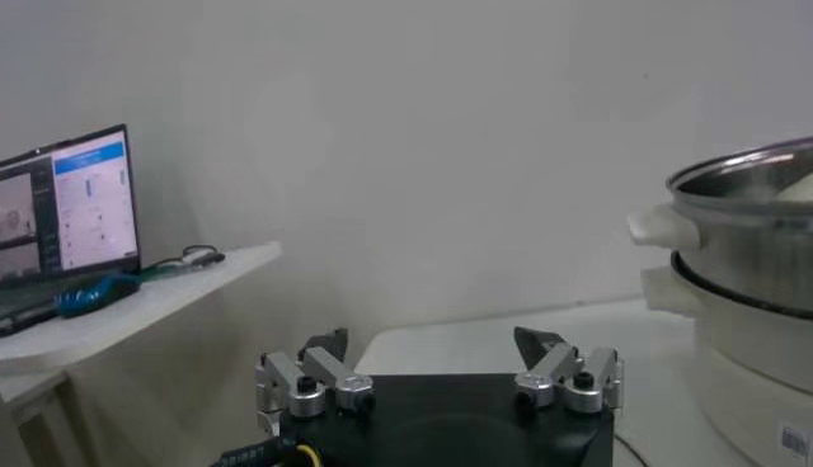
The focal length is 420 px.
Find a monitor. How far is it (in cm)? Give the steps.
Pixel: (69, 232)
Edges: (55, 144), (72, 274)
Size in pixels = sqrt((72 - 55)^2 + (274 - 144)^2) = 131 px
Actual size ≈ 23.7 cm
Depth = focal length * actual size / size in pixels = 420 * 23.7 / 131 = 76.0 cm
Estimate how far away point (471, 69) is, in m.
0.631
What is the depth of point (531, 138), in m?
0.633
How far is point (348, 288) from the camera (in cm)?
76.2
